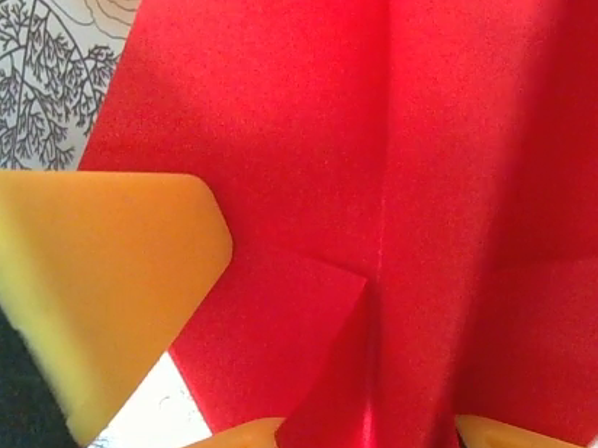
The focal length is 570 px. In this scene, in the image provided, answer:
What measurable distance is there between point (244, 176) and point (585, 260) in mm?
64

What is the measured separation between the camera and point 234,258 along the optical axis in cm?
11.4

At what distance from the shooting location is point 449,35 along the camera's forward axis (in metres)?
0.089

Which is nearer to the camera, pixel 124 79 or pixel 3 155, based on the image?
pixel 124 79

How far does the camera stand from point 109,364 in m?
0.073

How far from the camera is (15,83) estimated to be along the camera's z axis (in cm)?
13.9

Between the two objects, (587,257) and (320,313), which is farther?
(320,313)

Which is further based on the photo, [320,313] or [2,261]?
[320,313]

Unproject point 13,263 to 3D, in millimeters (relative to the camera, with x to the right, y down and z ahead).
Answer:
(-31, 4, 66)

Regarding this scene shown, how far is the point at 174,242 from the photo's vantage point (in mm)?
91

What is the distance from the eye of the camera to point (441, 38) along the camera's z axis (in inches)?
3.54

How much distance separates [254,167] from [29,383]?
5.7 cm

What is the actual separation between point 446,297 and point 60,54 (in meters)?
0.100

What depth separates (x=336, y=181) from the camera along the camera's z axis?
0.107 meters

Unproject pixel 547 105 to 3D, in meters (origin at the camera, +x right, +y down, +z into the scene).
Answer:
(0.039, -0.019, 0.086)

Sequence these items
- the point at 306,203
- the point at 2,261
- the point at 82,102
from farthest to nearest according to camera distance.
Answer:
the point at 82,102 → the point at 306,203 → the point at 2,261

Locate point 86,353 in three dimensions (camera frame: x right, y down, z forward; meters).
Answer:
(-0.025, 0.015, 0.070)

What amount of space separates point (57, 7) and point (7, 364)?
3.65 inches

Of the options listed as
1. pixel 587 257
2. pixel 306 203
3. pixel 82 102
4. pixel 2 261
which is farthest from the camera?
pixel 82 102

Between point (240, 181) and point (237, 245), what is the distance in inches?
0.49

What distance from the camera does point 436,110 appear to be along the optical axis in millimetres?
92

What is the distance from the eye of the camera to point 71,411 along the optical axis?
0.224 feet

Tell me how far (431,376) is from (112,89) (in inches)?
3.31
